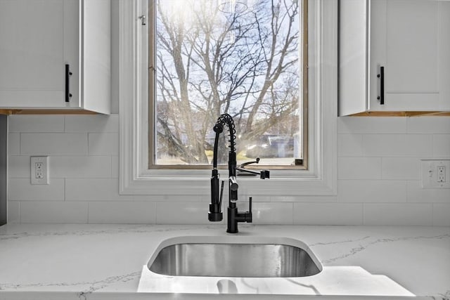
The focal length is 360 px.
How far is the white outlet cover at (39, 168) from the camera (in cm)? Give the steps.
Edge pixels: (39, 155), (39, 184)
Physical span ≈ 13.1 cm
Span in pixels = 184 - 155 = 29 px
Depth = focal length * physical span / span in pixels = 360 * 13.1 / 29 = 162.6 cm
